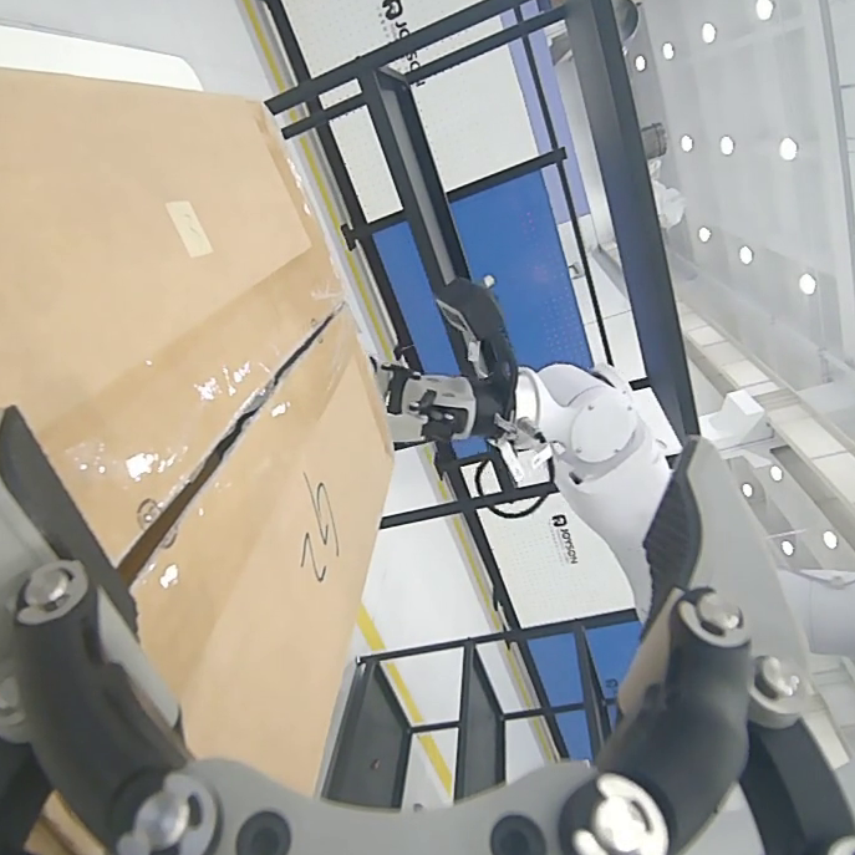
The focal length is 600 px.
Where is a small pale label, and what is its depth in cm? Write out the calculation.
Location: (183, 213)
Edges: (178, 201), (202, 256)
Size in pixels = √((202 - 178)² + (256 - 201)²) = 60 px
Actual size ≈ 2.0 cm
Depth = focal length × actual size / size in pixels = 600 × 2.0 / 60 = 20.0 cm
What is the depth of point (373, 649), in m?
2.140
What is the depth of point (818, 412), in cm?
487.6
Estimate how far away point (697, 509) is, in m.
0.099
